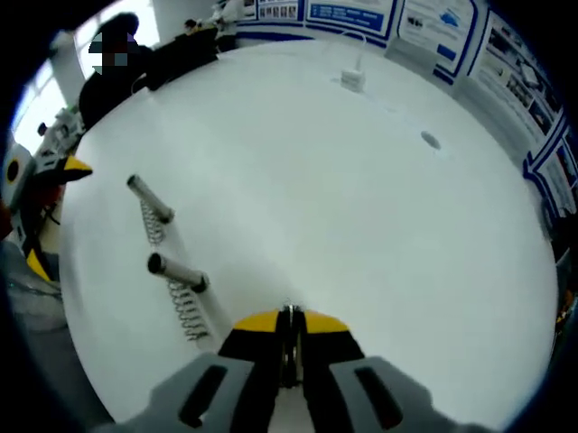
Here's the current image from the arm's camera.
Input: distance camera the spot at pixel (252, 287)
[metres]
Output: 0.128 metres
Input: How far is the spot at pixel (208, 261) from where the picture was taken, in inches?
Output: 5.3 inches
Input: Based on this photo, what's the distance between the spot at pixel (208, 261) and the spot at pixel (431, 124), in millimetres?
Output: 417 millimetres
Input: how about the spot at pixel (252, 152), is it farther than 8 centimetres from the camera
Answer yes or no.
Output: yes
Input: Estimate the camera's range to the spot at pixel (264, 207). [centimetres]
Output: 15.7 centimetres
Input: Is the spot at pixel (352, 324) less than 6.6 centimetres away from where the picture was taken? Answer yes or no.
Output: no
